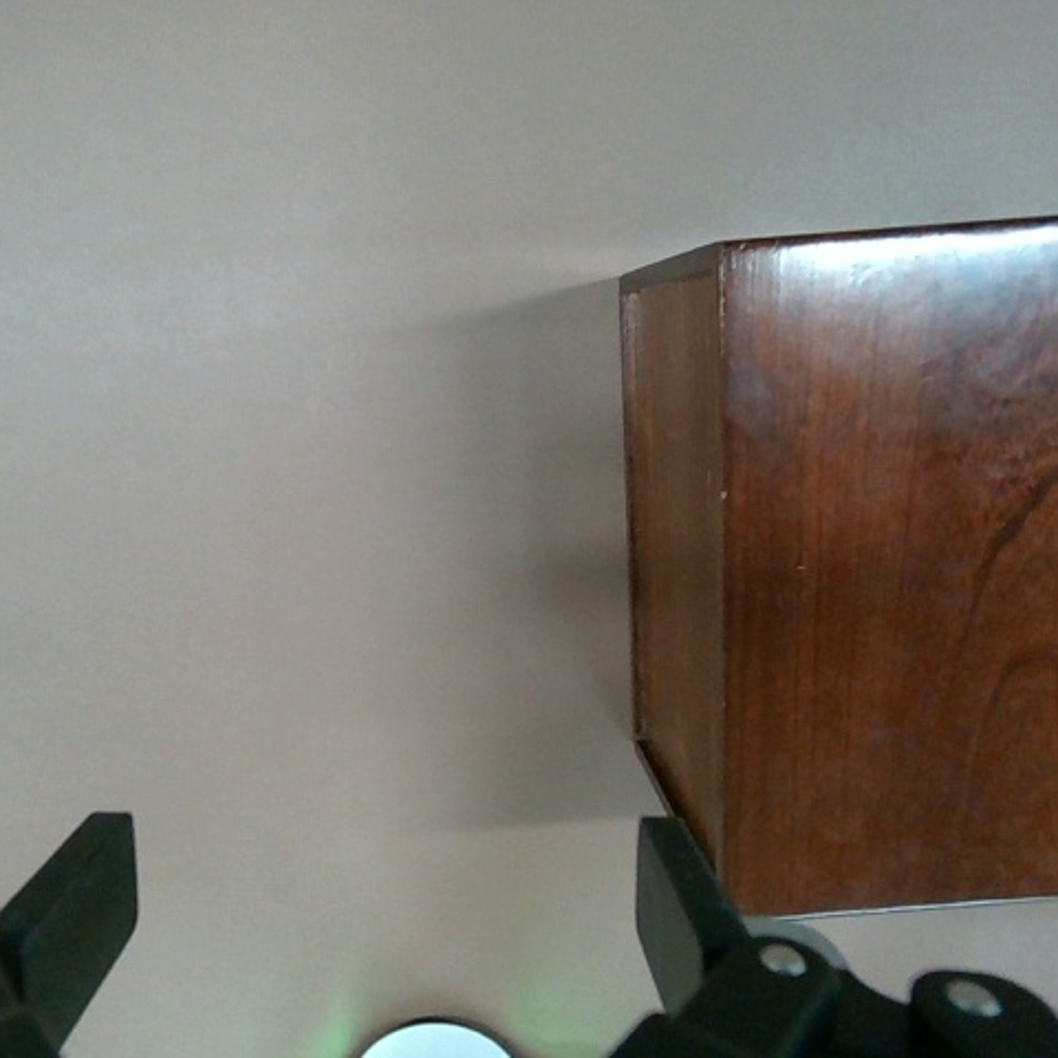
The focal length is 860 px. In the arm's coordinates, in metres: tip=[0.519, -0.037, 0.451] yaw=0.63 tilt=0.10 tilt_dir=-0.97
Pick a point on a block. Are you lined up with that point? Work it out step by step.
Block: pixel (880, 424)
Going straight down, the gripper lands at: (425, 508)
Offset right in the image ≈ 0.214 m
Offset up in the image ≈ 0.066 m
Image right, in the arm's axes = (cos(yaw), sin(yaw)) = (cos(0.63), sin(0.63)) = (0.808, 0.589)
Image up, in the arm's axes = (-sin(yaw), cos(yaw)) = (-0.589, 0.808)
Move = offset right * image right + offset up * image up = 0.214 * (0.808, 0.589) + 0.066 * (-0.589, 0.808) = (0.134, 0.179) m
Target = tip + move = (0.519, -0.037) + (0.134, 0.179) = (0.653, 0.142) m
Distance to move = sqrt(0.134^2 + 0.179^2) = 0.224 m
Lined up (within 0.02 m)? 0.224 >= 0.02, so no
